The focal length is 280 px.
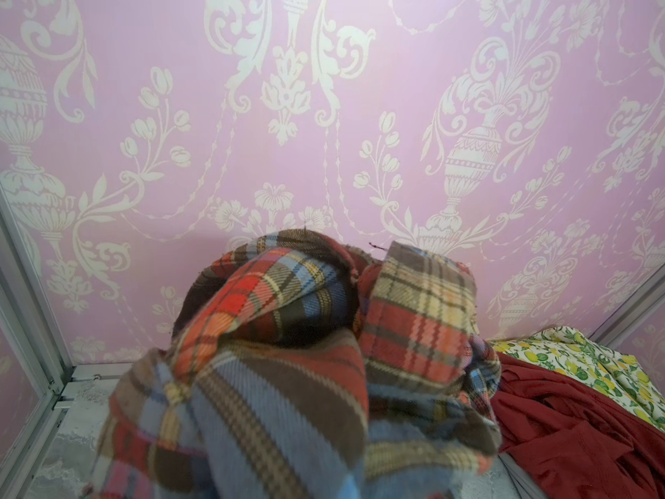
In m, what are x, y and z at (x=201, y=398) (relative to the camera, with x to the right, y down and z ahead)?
(-0.028, 0.030, 0.059)

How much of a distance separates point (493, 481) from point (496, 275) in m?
0.575

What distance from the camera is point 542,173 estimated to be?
0.458 meters

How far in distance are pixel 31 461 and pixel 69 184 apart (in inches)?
13.31

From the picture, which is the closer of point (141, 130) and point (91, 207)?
point (141, 130)

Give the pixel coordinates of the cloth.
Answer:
(284, 389)

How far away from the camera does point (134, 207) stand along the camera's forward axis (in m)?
0.340

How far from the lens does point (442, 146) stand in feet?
1.292

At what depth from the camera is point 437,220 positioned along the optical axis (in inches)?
18.13

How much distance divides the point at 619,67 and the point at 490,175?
0.190 meters

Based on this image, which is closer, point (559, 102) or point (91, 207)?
point (91, 207)

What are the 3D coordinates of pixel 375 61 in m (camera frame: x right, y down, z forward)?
(0.049, -0.200, 0.319)

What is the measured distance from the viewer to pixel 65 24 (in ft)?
0.787

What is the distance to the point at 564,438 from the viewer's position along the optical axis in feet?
1.425

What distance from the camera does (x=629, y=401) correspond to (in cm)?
56.1

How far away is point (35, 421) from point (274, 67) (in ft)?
1.868

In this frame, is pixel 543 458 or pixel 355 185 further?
pixel 543 458

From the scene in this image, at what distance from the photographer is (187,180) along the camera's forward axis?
33.9 centimetres
